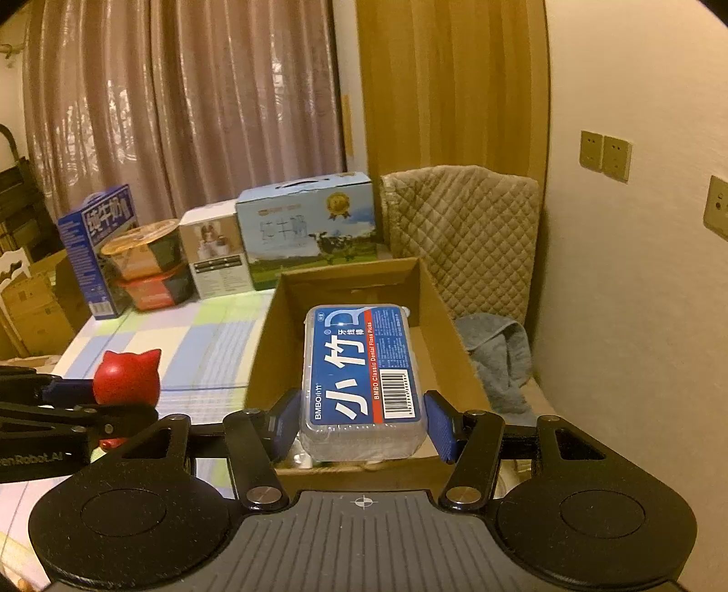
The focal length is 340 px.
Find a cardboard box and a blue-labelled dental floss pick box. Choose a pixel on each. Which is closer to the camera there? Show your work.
Cardboard box: at (268, 346), depth ≈ 38.3 cm
Blue-labelled dental floss pick box: at (361, 378), depth ≈ 13.6 cm
Depths: 13.6 < 38.3
Answer: blue-labelled dental floss pick box
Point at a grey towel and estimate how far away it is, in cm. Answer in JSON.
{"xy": [500, 355], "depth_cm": 79.9}
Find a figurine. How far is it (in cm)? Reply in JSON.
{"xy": [127, 375], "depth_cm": 15.2}
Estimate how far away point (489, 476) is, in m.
0.063
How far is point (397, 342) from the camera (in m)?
0.150
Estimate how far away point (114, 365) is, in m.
0.152
